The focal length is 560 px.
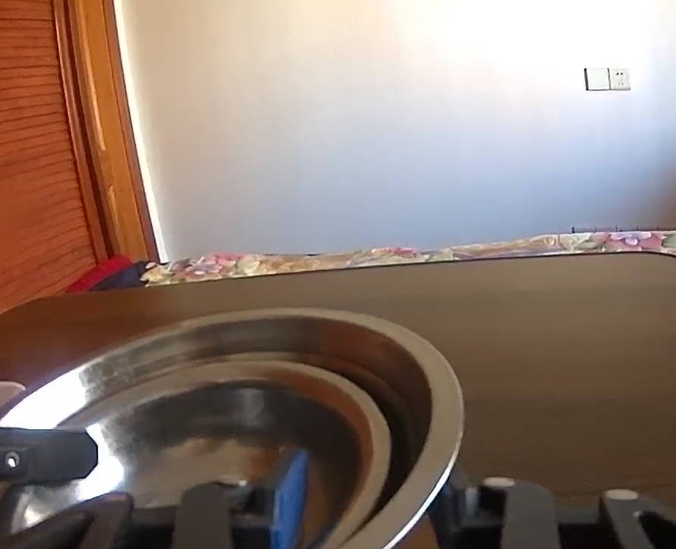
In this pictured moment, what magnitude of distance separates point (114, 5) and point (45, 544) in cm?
269.0

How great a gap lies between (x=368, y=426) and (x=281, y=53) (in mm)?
2182

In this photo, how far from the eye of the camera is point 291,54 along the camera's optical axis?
2.11m

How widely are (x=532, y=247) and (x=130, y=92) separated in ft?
6.27

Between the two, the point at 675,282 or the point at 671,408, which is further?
the point at 675,282

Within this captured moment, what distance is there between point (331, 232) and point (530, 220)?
0.79 metres

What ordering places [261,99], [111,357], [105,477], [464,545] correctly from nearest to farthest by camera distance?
1. [464,545]
2. [105,477]
3. [111,357]
4. [261,99]

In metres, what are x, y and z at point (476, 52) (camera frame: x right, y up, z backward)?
(0.494, 0.824, -1.919)

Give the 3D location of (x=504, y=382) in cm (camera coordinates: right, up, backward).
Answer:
(8.2, -5.2, -26.6)

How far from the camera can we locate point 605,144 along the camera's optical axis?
187.4cm

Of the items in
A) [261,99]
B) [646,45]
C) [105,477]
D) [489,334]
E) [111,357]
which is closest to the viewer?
[105,477]

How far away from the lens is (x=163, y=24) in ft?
7.25

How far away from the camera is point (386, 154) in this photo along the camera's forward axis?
212.5cm

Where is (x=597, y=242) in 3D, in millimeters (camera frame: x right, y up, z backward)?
(616, 87, -1247)

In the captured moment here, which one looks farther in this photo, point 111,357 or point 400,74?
point 400,74

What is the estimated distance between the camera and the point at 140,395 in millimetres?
198

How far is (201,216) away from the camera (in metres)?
2.43

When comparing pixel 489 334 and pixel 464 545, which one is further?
pixel 489 334

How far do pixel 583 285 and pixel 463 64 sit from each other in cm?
178.9

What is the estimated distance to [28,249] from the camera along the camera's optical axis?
1160mm

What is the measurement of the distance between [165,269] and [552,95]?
1456mm

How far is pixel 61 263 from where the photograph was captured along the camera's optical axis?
1.27m

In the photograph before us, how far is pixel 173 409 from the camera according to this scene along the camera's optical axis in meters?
0.20
